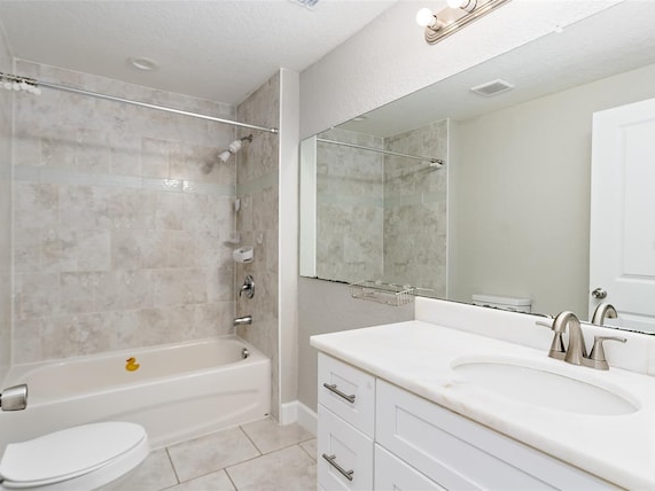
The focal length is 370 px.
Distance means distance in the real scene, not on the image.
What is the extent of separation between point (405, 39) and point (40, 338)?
9.37 feet

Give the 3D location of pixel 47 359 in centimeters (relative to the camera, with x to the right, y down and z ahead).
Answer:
(-187, 77, 246)

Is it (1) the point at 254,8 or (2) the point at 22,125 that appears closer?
(1) the point at 254,8

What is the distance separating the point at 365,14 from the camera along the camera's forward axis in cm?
186

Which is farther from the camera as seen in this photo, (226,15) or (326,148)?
(326,148)

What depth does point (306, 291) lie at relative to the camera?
245cm

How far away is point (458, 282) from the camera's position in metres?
1.50

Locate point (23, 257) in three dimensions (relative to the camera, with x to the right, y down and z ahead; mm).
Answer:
(-1973, 79, 2386)

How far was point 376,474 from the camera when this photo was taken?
1043 millimetres

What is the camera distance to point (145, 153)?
9.15ft

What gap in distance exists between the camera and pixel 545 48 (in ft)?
4.02

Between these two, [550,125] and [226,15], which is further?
[226,15]

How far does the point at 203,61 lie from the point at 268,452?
8.04 feet

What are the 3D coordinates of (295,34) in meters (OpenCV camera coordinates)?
(-0.18, -1.18, 2.06)

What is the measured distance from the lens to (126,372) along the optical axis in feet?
8.71

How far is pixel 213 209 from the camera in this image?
307cm

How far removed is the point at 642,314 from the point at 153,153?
9.80 ft

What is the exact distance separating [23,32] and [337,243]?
2.14 metres

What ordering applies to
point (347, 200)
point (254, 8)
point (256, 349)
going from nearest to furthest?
point (254, 8) < point (347, 200) < point (256, 349)

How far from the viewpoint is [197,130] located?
3.00 m

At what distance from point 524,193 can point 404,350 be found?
70 centimetres

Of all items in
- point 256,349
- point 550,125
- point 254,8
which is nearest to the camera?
point 550,125

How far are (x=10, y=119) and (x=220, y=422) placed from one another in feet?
7.61
